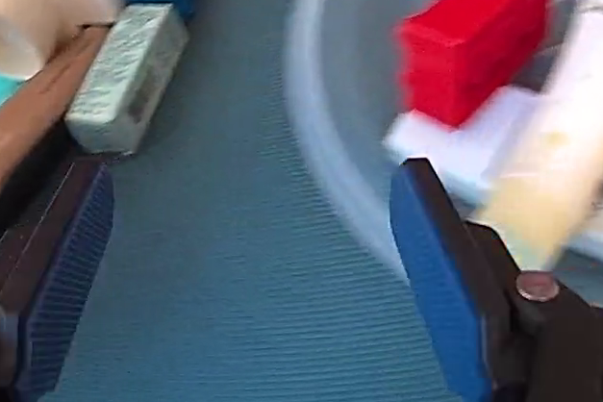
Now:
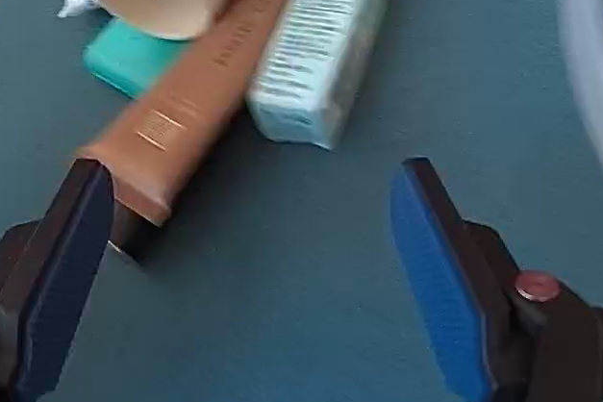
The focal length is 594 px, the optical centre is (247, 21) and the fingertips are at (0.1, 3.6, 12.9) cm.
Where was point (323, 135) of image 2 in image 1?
[120, 142]
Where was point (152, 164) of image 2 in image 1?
out of view
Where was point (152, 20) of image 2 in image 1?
[4, 65]
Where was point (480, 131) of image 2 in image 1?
[246, 133]
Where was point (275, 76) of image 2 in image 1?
[84, 100]
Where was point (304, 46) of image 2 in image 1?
[108, 76]
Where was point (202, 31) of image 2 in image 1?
[38, 71]
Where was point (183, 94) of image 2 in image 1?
[15, 117]
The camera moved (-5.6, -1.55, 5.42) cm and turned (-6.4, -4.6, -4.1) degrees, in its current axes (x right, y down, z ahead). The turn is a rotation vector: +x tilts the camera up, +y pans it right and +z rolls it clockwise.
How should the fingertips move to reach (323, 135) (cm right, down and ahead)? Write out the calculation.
In image 1: (120, 142)
Lens distortion: small
Without the rotation = (120, 142) rotated by (6.4, 4.6, 4.1) degrees = (165, 66)
Shift in x = 165 - 323 = -158 px
Pixels from centre = 165 - 247 = -82 px
Depth = (focal length * move right - pixels from centre * move ahead) / shift = (594 * (-5.6) - (-82) * 5.42) / (-158) = (-3326.4 - (-444.44)) / (-158) = -2881.96 / (-158) = 18.2 cm
Right of the camera = (x - centre x) * depth / focal length = (323 - 247) * 18.2 / 594 = 2.3 cm
Down from the camera = (y - centre y) * depth / focal length = (135 - 21) * 18.2 / 594 = 3.5 cm
From the fingertips = (right, down, depth) - fingertips = (2.3, 3.5, 18.2) - (0.1, 3.6, 12.9) = (2.2, -0.1, 5.3) cm
If I closed now, would that point be between the fingertips? no
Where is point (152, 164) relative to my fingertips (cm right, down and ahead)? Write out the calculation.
In image 1: out of view, so can't triangulate
Estimated depth ~ 16.1 cm
Right of the camera ~ -2.7 cm
Down from the camera ~ 4.0 cm
From the fingertips = (right, down, depth) - fingertips = (-2.7, 4.0, 16.1) - (0.1, 3.6, 12.9) = (-2.8, 0.4, 3.2) cm
If I closed now, would that point be between the fingertips? no
